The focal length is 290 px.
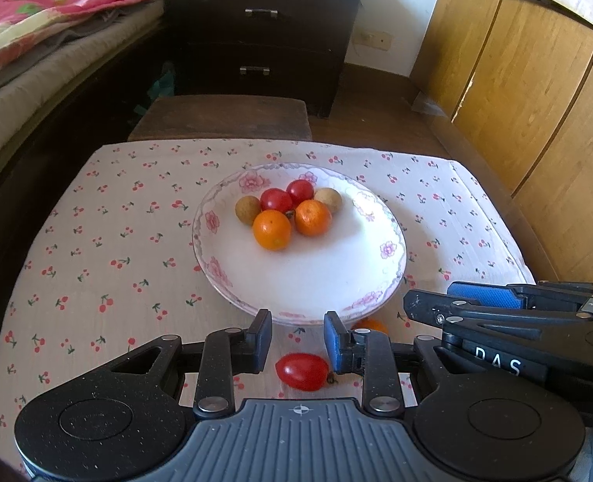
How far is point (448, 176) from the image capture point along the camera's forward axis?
1.315ft

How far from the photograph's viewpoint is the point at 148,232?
0.261 m

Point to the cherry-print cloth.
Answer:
(106, 259)

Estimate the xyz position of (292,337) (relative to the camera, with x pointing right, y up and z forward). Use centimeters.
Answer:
(-0.3, -7.5, 21.9)

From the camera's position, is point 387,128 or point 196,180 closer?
point 196,180

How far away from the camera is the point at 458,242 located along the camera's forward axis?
313mm

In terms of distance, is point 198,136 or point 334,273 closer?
point 334,273

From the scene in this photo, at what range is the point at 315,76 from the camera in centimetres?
84.7

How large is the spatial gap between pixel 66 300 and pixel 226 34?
0.839 metres

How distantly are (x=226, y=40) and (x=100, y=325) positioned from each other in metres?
0.854

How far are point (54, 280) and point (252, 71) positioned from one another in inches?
33.10

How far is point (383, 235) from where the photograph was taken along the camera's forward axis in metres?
0.273

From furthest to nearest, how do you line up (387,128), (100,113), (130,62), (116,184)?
(387,128) > (130,62) > (100,113) > (116,184)

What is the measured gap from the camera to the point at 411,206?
34.3 cm

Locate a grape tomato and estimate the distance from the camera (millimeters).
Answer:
(301, 371), 180 millimeters

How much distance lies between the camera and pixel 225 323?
217 millimetres

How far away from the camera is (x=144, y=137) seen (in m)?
0.368

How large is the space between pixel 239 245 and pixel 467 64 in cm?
108.9

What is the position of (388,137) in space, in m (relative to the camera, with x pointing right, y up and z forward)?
(0.336, 0.381, 0.986)

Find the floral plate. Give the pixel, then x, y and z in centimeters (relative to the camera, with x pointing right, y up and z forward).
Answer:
(388, 248), at (8.5, -0.6, 26.2)
